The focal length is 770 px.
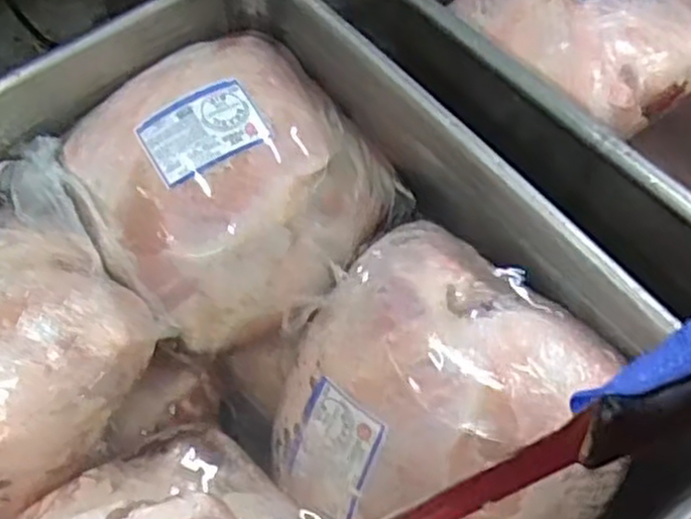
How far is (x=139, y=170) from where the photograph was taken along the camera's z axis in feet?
2.26

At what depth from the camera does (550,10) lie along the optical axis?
796 mm

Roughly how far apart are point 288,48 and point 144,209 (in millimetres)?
243

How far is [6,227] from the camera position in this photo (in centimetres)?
69.6

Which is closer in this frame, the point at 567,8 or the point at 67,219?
the point at 67,219

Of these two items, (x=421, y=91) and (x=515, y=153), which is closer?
(x=421, y=91)

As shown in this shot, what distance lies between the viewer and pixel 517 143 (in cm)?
76.7

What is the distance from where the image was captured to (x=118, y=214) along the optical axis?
2.327 ft

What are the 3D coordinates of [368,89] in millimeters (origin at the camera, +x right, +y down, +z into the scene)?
(23, -165, 745)

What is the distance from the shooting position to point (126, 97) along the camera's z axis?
749 mm

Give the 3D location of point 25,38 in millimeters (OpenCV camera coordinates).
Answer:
(-743, -512, 1765)

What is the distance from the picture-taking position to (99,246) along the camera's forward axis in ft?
2.29

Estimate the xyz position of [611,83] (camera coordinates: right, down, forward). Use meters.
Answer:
(0.258, -0.171, 0.746)

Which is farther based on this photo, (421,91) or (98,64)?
(98,64)

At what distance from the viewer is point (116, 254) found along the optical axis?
700 millimetres

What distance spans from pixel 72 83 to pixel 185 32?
0.459 ft

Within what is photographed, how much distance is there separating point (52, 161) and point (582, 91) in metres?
0.52

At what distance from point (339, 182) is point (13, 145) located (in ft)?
1.06

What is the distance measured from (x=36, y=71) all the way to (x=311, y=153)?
0.889ft

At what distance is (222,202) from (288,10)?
0.24 meters

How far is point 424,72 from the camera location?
36.11 inches
